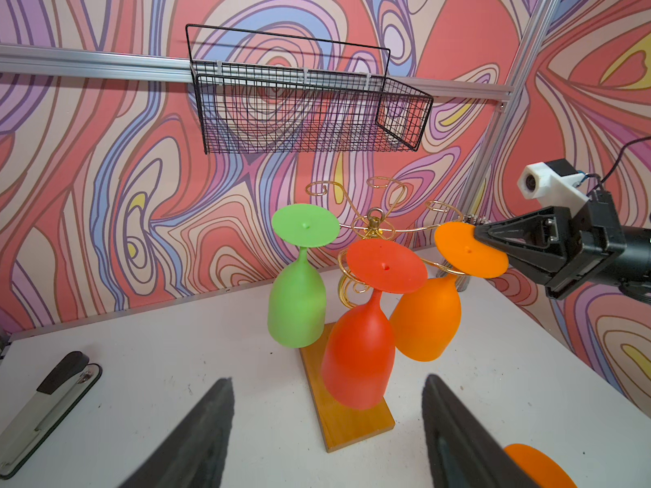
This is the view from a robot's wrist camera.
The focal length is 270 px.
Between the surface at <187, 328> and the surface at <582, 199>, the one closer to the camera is the surface at <582, 199>.
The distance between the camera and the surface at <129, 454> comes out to 0.408 m.
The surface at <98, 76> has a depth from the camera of 0.397 m.
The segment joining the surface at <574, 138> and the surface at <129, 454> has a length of 1.032 m.
